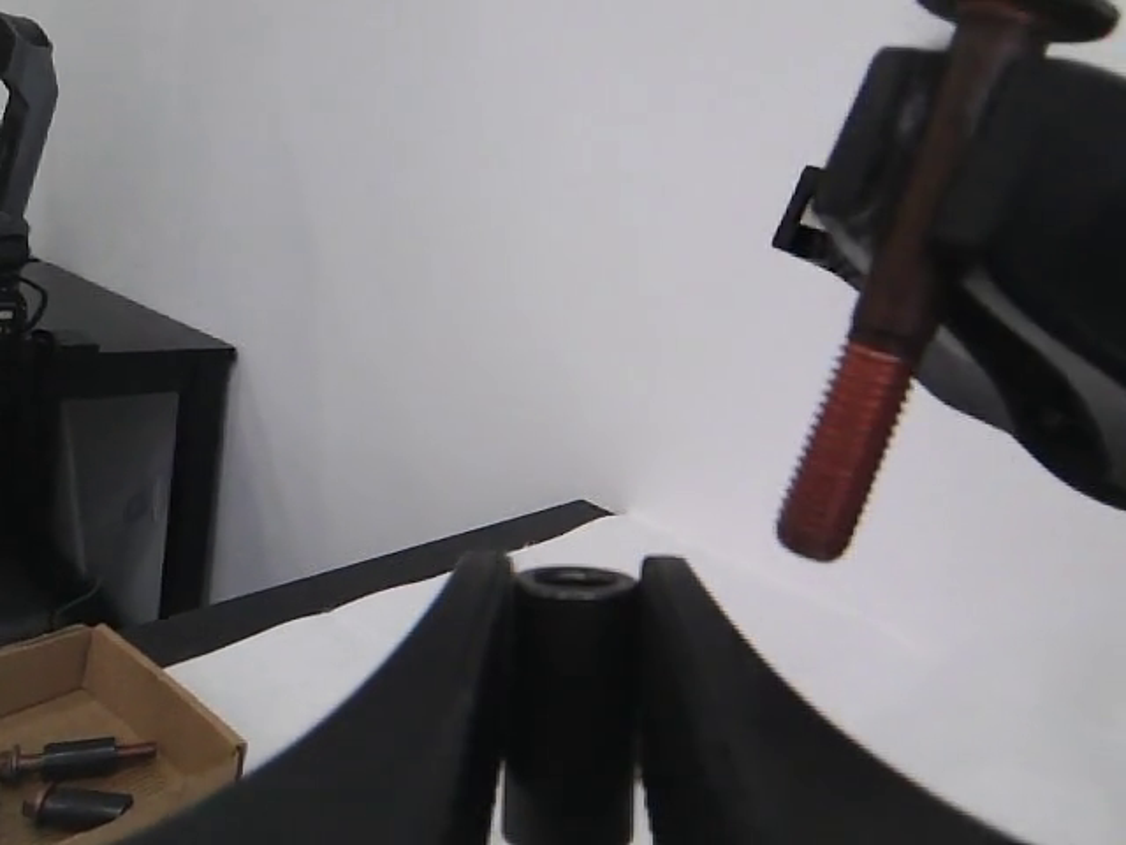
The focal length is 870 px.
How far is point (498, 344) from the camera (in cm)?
105.6
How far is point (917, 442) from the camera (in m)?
0.756
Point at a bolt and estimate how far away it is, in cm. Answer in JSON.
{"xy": [871, 337], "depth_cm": 10.5}
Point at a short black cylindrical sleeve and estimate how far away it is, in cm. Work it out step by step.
Location: (567, 706)
Edge pixels: (509, 703), (635, 709)
Size in pixels = √((635 − 509)² + (709 − 703)²) = 126 px
Physical size ≈ 1.5 cm
Distance = focal length × physical size ÷ size in pixels = 870 × 1.5 ÷ 126 = 10.4 cm
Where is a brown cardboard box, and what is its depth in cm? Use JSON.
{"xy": [124, 676], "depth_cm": 50.8}
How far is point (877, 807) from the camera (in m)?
0.063
